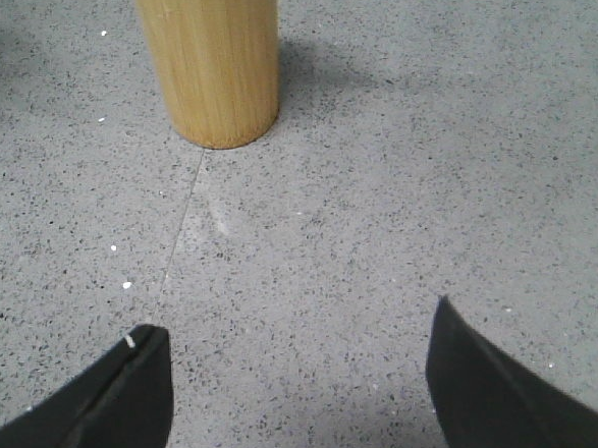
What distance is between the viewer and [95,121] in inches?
14.11

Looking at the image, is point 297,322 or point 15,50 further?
point 15,50

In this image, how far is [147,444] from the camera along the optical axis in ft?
0.326

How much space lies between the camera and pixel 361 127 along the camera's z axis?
1.173ft

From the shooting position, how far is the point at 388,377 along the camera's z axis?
0.270m

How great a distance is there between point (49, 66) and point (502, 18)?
36.4 centimetres

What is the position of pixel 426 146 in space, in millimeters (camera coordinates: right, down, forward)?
(88, -54, 350)

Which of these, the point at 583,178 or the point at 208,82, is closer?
the point at 208,82

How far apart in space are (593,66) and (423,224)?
20.2 centimetres

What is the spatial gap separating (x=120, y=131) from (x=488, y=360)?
0.321 m

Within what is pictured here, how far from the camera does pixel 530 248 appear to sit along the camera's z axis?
1.016 ft

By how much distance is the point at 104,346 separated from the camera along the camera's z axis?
27.7 centimetres

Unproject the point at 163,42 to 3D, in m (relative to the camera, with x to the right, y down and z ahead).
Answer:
(-0.074, -0.100, 0.274)

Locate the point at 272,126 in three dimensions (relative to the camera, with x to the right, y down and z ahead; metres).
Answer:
(-0.019, -0.070, 0.358)

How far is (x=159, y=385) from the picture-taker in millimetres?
106

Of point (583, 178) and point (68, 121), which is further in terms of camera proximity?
point (68, 121)

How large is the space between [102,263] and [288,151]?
14.1 centimetres

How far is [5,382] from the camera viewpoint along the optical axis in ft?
0.877

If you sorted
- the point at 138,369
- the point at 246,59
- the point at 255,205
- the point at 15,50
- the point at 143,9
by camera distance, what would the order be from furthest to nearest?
1. the point at 15,50
2. the point at 255,205
3. the point at 246,59
4. the point at 143,9
5. the point at 138,369

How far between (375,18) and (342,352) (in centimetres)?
28.1

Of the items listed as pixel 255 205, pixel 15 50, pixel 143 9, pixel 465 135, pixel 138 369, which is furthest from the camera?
pixel 15 50

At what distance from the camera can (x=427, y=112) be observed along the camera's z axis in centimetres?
36.5

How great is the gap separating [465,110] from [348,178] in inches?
4.16
